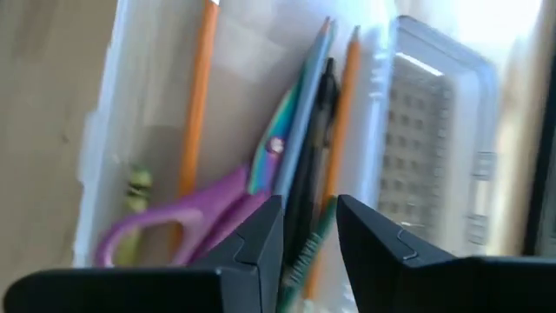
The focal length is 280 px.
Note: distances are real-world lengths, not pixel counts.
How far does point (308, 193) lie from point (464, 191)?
0.155 metres

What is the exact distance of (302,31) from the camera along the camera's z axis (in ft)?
0.569

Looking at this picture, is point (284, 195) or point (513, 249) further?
point (513, 249)

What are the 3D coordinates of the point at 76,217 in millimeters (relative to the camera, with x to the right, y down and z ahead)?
(-91, 26, 123)

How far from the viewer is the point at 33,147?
115 mm

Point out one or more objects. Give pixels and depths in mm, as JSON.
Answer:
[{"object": "purple-handled scissors", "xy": [187, 221], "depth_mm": 124}, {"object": "supply box", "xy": [235, 114], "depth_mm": 155}]

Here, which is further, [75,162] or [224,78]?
[224,78]

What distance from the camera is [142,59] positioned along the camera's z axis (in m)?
0.133

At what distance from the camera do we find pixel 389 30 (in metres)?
0.160

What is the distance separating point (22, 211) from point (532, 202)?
459 millimetres

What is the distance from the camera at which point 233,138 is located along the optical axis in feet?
0.506

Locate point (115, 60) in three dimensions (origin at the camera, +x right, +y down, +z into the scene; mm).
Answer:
(-77, -45, 128)

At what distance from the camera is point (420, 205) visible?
8.95 inches

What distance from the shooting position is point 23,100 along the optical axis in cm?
11.3

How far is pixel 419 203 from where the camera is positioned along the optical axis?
0.742ft

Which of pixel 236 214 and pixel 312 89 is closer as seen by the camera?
pixel 236 214

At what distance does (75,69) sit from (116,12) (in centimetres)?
3.2

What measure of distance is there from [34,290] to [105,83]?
0.115 m
